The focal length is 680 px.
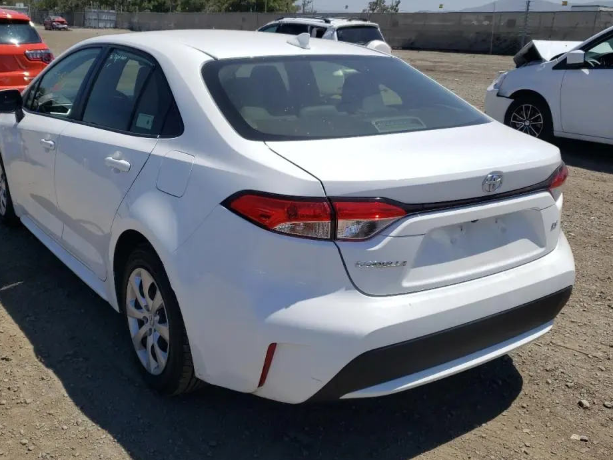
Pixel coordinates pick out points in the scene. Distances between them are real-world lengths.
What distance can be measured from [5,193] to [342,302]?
154 inches

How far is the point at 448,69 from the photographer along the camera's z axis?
23.1 metres

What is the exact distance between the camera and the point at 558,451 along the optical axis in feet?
10.1

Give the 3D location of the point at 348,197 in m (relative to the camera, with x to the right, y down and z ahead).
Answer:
(0.15, -0.12, 2.52)

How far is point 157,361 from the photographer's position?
329 centimetres

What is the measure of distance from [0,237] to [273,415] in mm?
3381

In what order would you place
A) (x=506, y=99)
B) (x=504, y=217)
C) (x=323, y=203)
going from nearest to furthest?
(x=323, y=203) → (x=504, y=217) → (x=506, y=99)

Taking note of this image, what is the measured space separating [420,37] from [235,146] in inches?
1426

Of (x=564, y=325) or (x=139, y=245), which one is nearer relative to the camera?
(x=139, y=245)

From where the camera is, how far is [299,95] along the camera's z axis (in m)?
3.26

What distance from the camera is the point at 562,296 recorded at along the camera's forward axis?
323 centimetres

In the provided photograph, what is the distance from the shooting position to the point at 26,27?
921 centimetres

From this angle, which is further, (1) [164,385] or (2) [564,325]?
(2) [564,325]

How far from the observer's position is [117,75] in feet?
12.6

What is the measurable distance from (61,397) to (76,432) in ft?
1.10

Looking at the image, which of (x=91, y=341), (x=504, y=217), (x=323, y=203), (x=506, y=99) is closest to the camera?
(x=323, y=203)

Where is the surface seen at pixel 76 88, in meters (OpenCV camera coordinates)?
(-1.46, -0.90, 4.24)

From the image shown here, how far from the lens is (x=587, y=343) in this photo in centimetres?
406

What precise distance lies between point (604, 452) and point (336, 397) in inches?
51.5

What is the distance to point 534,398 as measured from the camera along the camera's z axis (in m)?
3.49

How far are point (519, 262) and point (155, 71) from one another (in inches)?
78.4

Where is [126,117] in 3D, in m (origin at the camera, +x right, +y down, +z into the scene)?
(-0.96, -0.60, 3.56)
